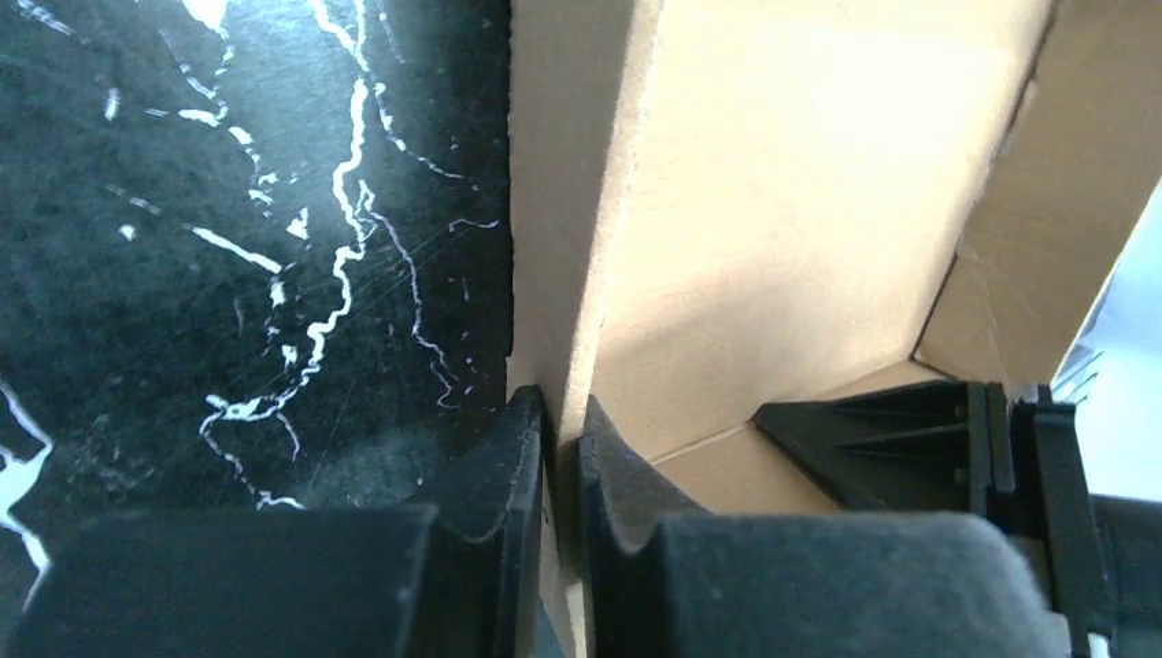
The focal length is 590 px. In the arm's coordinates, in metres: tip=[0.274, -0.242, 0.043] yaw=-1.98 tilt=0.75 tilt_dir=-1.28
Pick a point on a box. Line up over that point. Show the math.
Box: at (833, 181)
Spot straight below the gripper: (507, 365)
Offset right in the image: about 0.127 m
Offset up in the image: about 0.041 m
Image right, in the arm's axes = (cos(yaw), sin(yaw)) = (cos(-1.98), sin(-1.98)) = (-0.398, -0.917)
Image up, in the arm's axes = (-sin(yaw), cos(yaw)) = (0.917, -0.398)
Move = offset right * image right + offset up * image up = 0.127 * (-0.398, -0.917) + 0.041 * (0.917, -0.398) = (-0.013, -0.133) m
Goal = tip + move = (0.274, -0.242) + (-0.013, -0.133) = (0.261, -0.375) m
Length of the move = sqrt((-0.013)^2 + (-0.133)^2) = 0.134 m
Lined up to begin with (within 0.02 m)? 0.134 >= 0.02, so no
